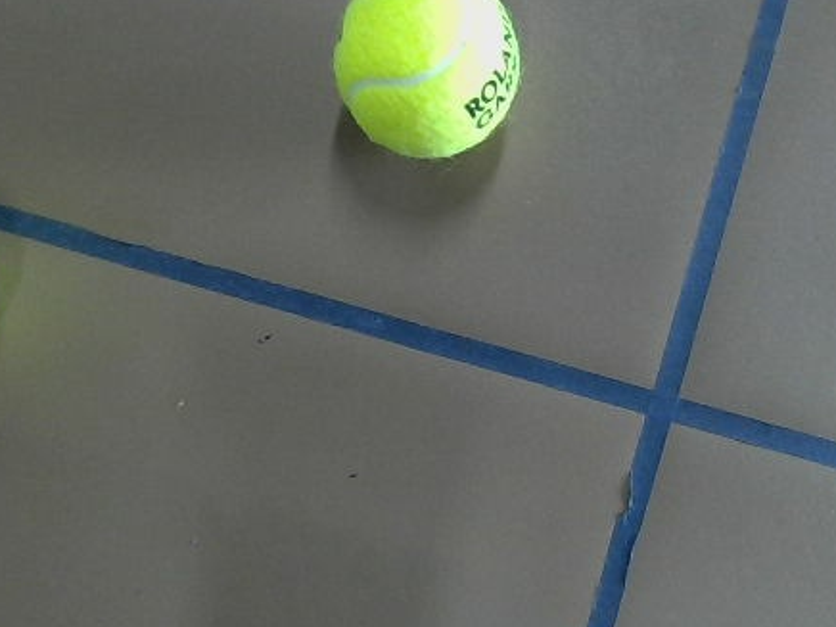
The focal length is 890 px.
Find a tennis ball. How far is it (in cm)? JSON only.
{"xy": [424, 58], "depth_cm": 29.6}
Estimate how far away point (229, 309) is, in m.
0.36
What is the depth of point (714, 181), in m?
0.36
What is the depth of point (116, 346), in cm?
35.6
